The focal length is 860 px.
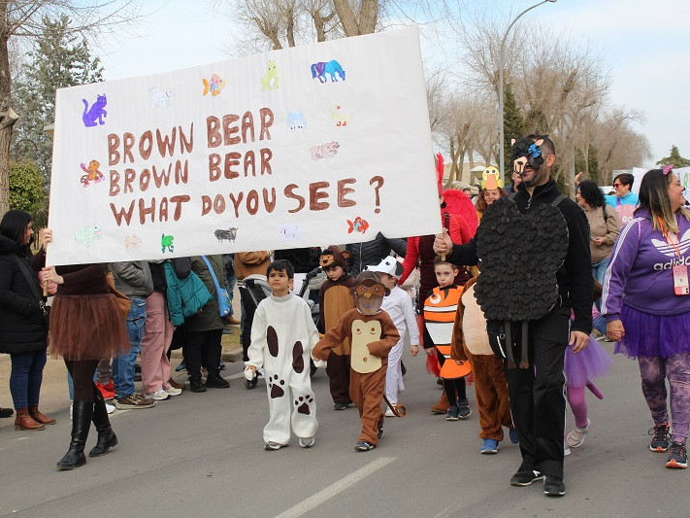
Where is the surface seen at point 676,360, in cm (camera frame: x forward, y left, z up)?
(577, -222, -67)

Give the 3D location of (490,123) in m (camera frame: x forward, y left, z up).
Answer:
(57.81, -9.75, 9.04)

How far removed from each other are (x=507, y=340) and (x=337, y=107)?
2051 millimetres

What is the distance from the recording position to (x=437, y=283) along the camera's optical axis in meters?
8.06

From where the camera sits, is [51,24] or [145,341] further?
[51,24]

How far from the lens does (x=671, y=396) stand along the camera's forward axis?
5811 mm

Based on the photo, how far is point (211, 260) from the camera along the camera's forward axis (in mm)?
10529

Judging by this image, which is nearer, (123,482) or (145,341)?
(123,482)

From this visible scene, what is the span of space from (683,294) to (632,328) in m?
0.41

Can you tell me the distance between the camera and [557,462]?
5317 millimetres

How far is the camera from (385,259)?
29.1 feet

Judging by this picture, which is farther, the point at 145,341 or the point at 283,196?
the point at 145,341

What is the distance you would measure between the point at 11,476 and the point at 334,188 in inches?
130

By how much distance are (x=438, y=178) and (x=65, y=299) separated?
3.15 meters

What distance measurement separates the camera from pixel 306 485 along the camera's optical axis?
5799 mm

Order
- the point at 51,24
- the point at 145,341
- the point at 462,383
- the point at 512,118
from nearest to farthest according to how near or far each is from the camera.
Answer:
the point at 462,383
the point at 145,341
the point at 51,24
the point at 512,118

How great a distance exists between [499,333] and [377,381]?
1.70 meters

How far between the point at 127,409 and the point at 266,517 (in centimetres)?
415

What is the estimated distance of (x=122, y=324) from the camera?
711 cm

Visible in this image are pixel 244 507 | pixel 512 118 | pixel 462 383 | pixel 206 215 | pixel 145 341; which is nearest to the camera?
pixel 244 507

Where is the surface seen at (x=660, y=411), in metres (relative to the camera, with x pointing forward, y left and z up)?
(6.00, -2.19, -1.06)

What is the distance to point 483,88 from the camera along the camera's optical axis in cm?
4949

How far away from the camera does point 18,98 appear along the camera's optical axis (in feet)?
149
